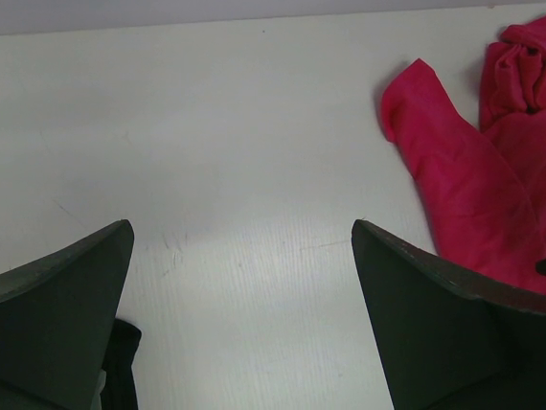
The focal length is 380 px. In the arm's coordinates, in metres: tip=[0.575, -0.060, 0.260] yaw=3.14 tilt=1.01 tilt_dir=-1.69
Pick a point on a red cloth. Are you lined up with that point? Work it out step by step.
Red cloth: at (482, 182)
Going straight down, the gripper lands at: (193, 230)
Gap right in the image: about 0.316 m
Gap up in the image: about 0.052 m
Image right, in the arm's axes = (cos(yaw), sin(yaw)) = (cos(3.14), sin(3.14)) = (-1.000, 0.002)
Image up, in the arm's axes = (-sin(yaw), cos(yaw)) = (-0.002, -1.000)
Move = gap right * image right + gap up * image up = 0.316 * (-1.000, 0.002) + 0.052 * (-0.002, -1.000) = (-0.316, -0.051) m
Target = tip + move = (0.575, -0.060) + (-0.316, -0.051) = (0.259, -0.111) m
Length of the move = sqrt((-0.316)^2 + (-0.051)^2) = 0.320 m
Lined up (within 0.02 m)? 0.320 >= 0.02, so no
